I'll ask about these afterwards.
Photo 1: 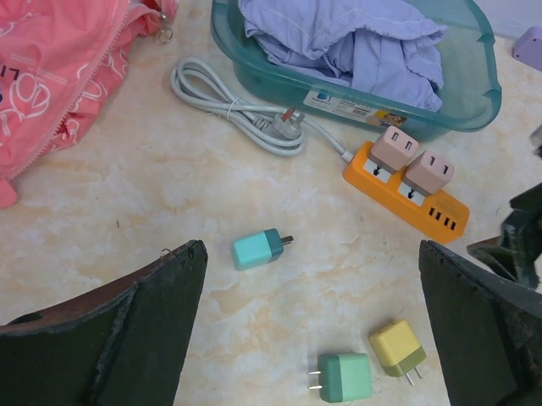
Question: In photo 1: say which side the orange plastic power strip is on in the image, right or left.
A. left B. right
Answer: B

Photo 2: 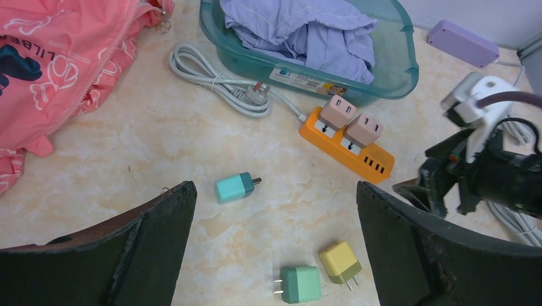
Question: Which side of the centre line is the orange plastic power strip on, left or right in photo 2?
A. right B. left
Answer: A

